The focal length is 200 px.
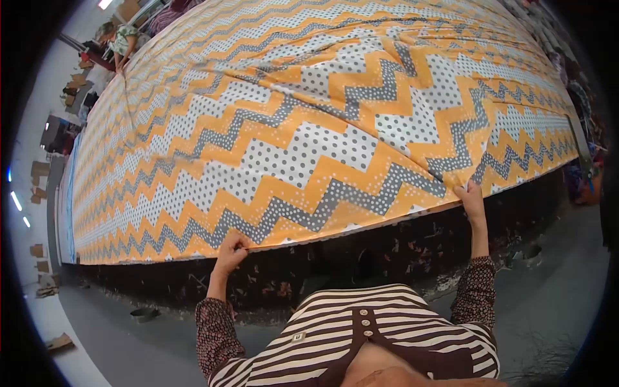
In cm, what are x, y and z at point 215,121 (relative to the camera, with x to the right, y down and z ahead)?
(-30.5, -24.9, 52.5)

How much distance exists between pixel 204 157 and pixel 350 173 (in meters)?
0.43

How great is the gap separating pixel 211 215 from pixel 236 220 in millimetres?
89

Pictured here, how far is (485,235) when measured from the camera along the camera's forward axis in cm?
32.2

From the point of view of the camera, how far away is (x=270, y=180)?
0.49 meters

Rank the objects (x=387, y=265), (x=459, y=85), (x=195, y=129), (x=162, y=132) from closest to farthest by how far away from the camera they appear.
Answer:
(x=459, y=85)
(x=195, y=129)
(x=162, y=132)
(x=387, y=265)

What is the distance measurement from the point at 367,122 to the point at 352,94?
87 mm

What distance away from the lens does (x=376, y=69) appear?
439 millimetres

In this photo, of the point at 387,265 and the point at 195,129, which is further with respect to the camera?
the point at 387,265

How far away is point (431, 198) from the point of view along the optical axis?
41.7 centimetres

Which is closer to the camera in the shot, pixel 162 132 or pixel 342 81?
pixel 342 81

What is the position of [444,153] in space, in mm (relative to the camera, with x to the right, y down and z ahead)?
(354, -131, 442)

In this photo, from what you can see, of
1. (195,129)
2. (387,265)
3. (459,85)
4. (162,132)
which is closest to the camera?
(459,85)

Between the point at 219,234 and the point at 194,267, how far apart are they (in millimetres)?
1139

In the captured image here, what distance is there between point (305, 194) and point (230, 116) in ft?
1.09

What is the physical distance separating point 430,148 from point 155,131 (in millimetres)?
1041

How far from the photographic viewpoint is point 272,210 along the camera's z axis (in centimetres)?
49.7

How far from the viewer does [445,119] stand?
437 mm

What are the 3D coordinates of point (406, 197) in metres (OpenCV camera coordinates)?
(0.218, -0.008, 0.434)

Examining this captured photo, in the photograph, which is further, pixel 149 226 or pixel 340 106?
pixel 149 226

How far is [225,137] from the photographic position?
1.697ft

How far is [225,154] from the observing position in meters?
0.52

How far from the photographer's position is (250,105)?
52.8 centimetres
